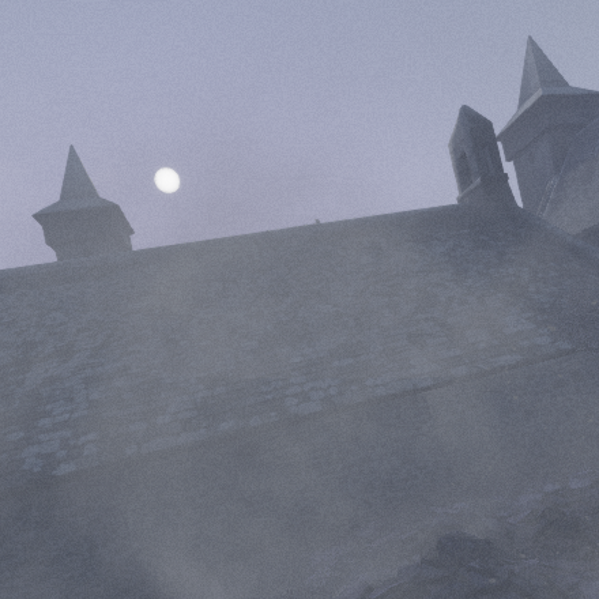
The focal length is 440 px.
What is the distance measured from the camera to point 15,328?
1265 centimetres

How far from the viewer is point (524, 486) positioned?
8478mm

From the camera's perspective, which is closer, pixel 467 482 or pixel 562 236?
pixel 467 482

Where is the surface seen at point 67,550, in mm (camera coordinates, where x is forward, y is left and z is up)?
(8184, 4366, -4774)

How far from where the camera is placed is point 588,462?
9.23 meters

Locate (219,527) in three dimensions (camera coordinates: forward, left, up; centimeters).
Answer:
(860, 162, -467)

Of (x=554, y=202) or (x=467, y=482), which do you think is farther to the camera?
(x=554, y=202)

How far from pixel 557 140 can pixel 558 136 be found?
0.27 m

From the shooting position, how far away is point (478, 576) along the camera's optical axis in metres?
4.93

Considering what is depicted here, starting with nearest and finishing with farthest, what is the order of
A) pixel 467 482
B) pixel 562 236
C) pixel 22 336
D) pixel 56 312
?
pixel 467 482, pixel 22 336, pixel 56 312, pixel 562 236

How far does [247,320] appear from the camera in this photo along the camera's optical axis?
12075mm

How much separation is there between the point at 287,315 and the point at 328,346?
5.80 ft

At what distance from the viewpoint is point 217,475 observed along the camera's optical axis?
8.80 meters

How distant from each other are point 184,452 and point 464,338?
23.8 feet

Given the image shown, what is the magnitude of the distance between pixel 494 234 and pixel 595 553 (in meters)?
12.3

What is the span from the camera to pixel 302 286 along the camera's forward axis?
43.9 ft

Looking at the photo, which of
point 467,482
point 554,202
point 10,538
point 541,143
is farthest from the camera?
point 541,143

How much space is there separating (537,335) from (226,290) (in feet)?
29.1

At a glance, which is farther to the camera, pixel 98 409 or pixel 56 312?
pixel 56 312

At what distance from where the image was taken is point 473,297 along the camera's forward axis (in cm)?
1243

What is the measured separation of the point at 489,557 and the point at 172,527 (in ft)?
19.8

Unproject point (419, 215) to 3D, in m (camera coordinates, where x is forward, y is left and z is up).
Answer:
(17.39, -4.83, 3.25)

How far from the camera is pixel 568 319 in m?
10.8
